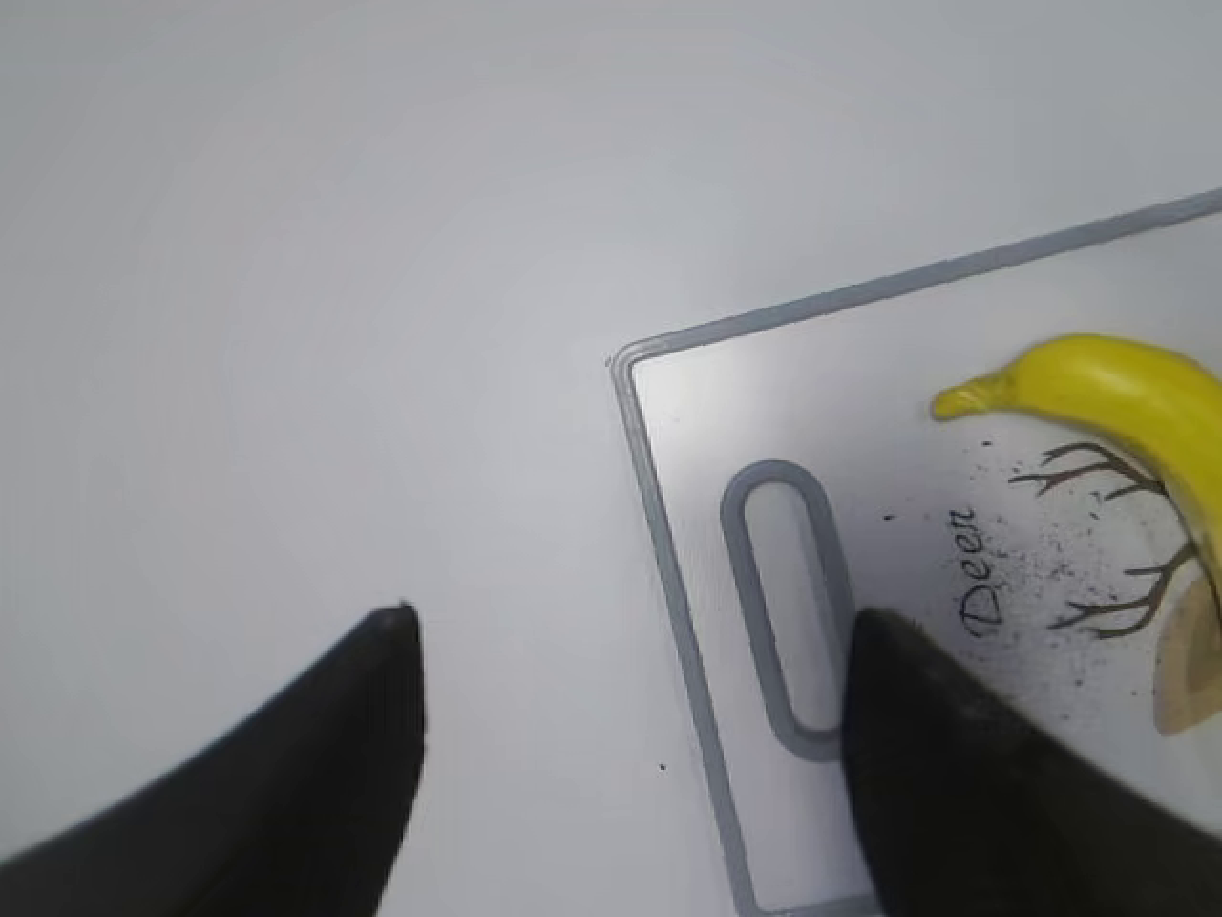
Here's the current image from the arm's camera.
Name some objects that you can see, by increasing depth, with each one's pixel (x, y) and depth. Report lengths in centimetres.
yellow banana: [1161, 405], 30.2 cm
white cutting board: [932, 526], 34.1 cm

